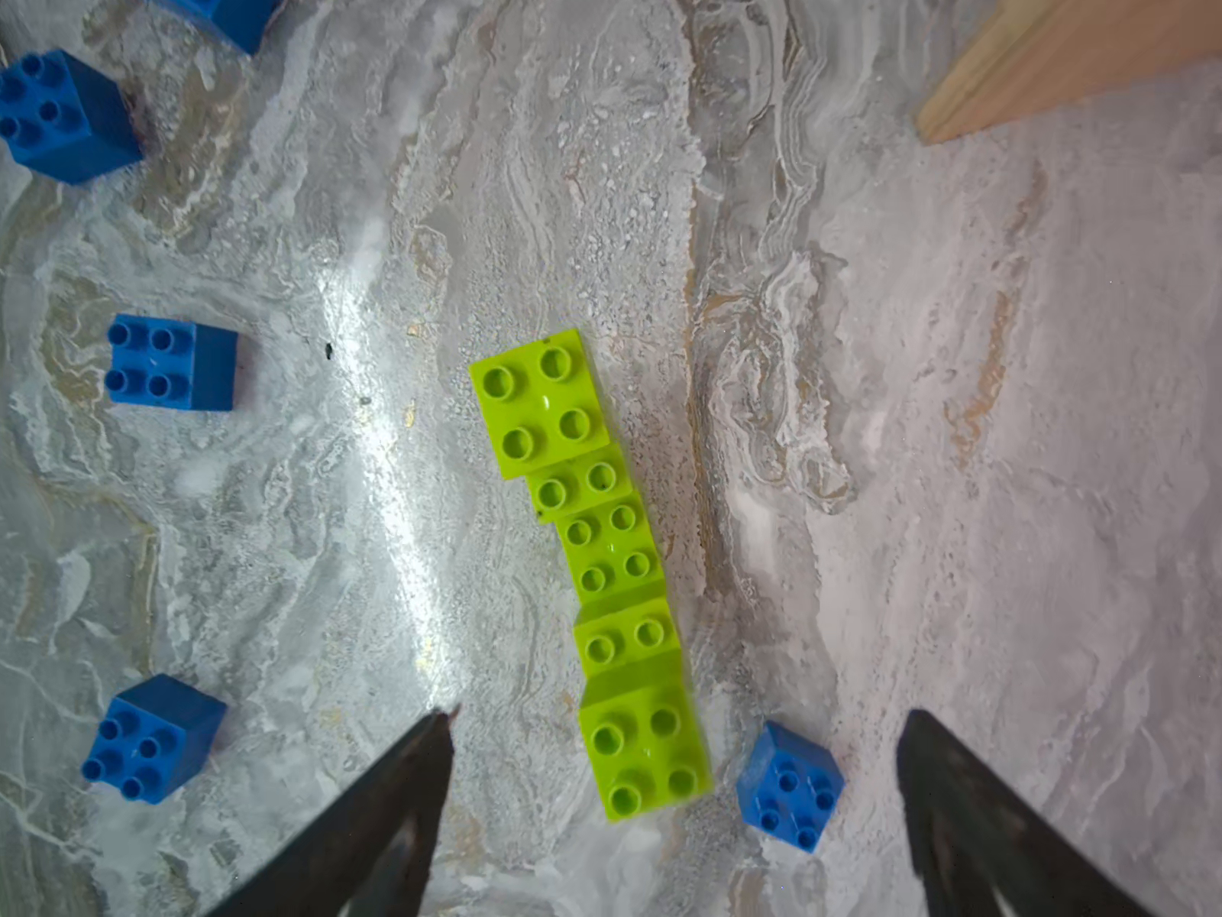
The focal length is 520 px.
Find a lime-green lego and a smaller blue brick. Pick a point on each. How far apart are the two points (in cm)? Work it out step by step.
Lime-green lego: pixel (531, 383), depth ≈ 14.1 cm
Smaller blue brick: pixel (790, 785), depth ≈ 20.5 cm
Gap across the image ≈ 16.6 cm
Depth gap = 20.5 − 14.1 = 6.4 cm
Total distance = √(gap across the image² + depth gap²) = √(16.6² + 6.4²) = 17.8 cm
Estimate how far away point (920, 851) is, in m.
0.091
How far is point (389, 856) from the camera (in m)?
0.082
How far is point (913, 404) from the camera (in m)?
0.221
